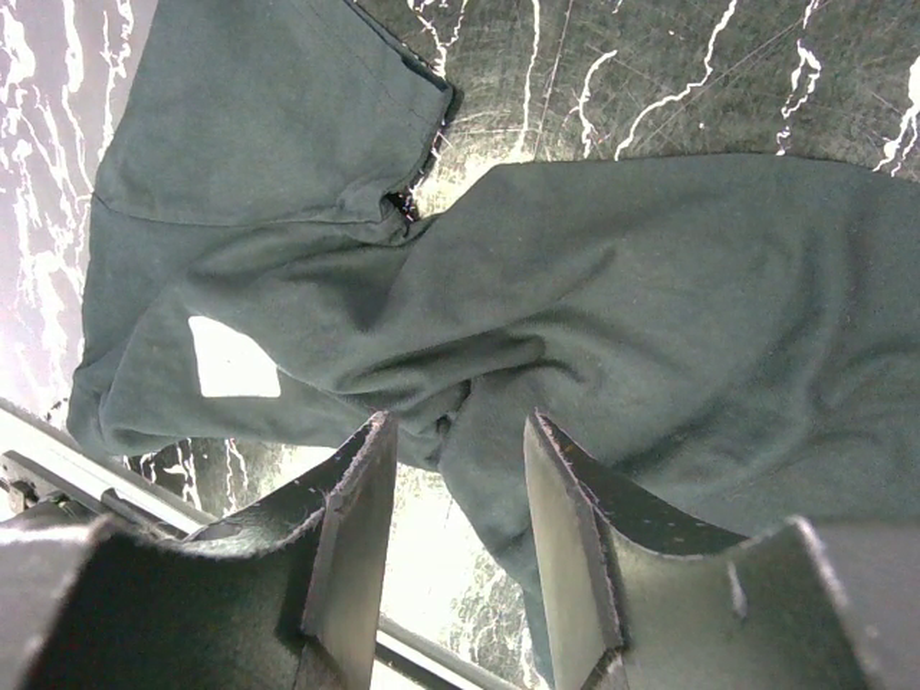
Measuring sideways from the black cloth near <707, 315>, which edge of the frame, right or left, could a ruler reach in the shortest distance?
right

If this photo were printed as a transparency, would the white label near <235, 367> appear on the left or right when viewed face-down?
right

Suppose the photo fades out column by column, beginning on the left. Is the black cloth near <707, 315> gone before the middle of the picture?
no

